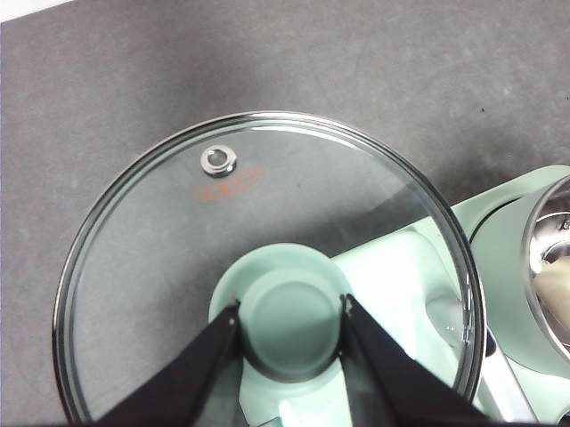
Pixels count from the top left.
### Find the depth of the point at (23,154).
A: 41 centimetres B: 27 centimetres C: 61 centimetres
A: 41 centimetres

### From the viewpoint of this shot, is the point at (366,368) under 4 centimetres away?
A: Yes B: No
B: No

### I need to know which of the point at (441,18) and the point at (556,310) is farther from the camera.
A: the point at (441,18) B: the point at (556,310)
A: the point at (441,18)

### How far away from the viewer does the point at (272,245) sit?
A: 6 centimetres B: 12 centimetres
B: 12 centimetres

